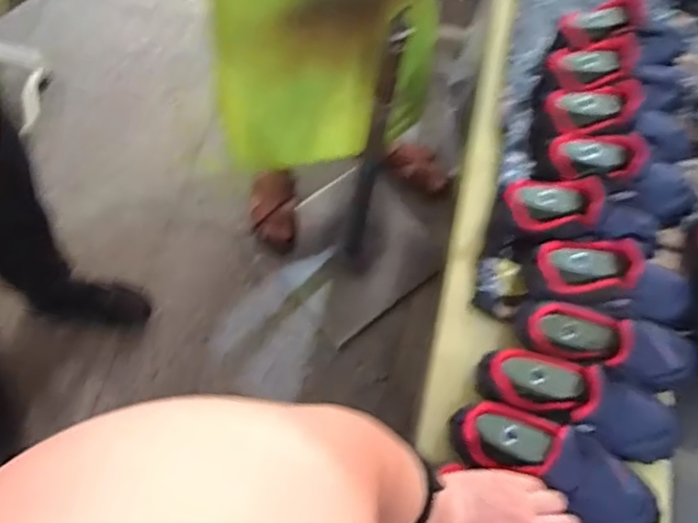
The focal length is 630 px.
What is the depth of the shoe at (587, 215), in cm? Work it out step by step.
Edges: (500, 220), (652, 217)
True size across the line of sight ≈ 17.3 cm
Size in pixels = √((652 − 500)² + (220 − 217)²) = 152 px
Distance from the camera = focal length × true size / size in pixels = 630 × 17.3 / 152 = 71.7 cm
